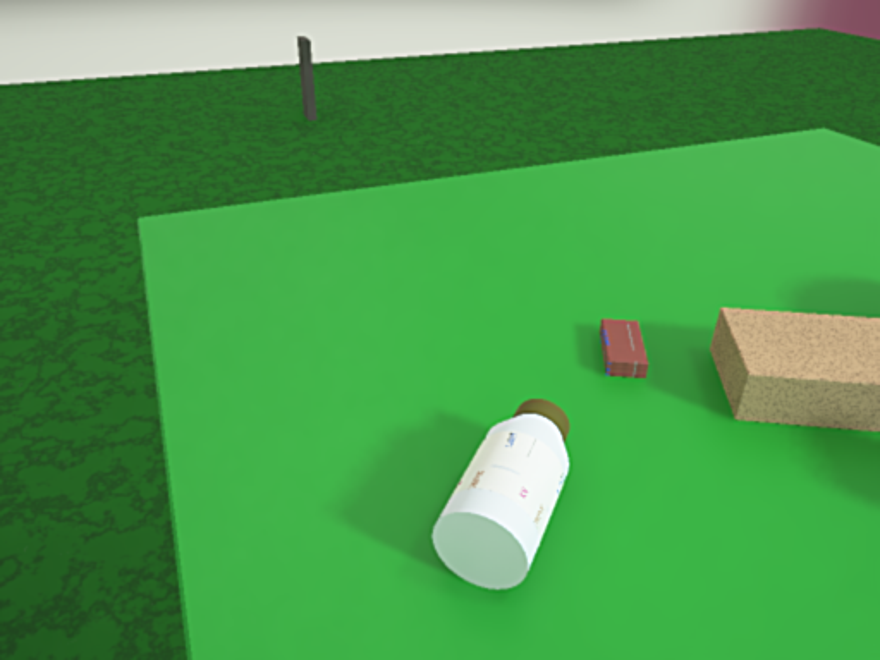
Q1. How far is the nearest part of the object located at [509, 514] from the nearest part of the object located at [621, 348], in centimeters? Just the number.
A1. 9

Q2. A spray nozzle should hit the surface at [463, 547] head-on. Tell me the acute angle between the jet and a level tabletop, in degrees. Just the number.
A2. 0

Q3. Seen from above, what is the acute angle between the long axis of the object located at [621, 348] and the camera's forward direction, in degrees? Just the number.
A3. 6

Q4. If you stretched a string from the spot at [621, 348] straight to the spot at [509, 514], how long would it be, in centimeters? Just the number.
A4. 20

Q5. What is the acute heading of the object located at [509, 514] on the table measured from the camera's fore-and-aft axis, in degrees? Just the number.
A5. 23

